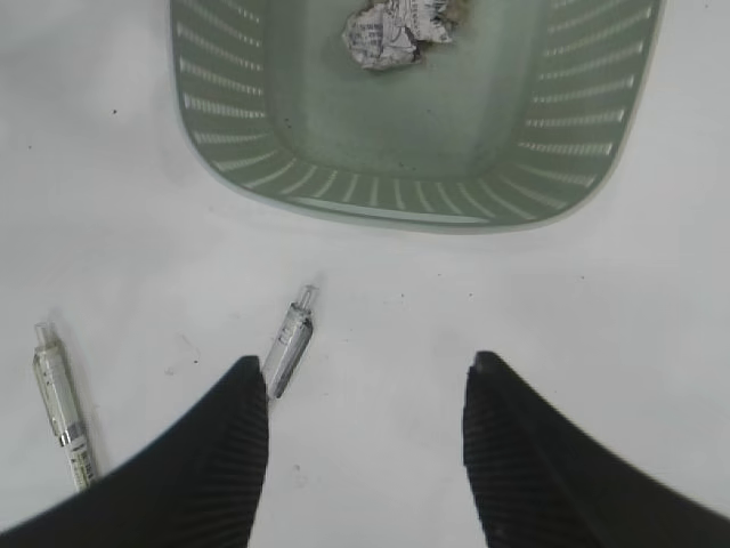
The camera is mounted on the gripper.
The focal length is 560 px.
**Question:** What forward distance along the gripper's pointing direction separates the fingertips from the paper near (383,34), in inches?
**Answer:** 6.3 in.

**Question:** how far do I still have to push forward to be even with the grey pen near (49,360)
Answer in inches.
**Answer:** 5.4 in.

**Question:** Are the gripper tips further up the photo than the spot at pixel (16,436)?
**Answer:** Yes.

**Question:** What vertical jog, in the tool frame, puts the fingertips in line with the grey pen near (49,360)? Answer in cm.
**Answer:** Down 9.2 cm.

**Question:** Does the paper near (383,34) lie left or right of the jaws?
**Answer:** Right.

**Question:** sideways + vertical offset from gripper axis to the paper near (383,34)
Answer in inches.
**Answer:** Right 0.5 in; up 2.3 in.

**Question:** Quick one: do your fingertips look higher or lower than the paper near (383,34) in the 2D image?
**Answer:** Lower.

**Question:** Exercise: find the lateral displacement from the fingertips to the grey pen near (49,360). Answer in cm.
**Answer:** Left 15.3 cm.

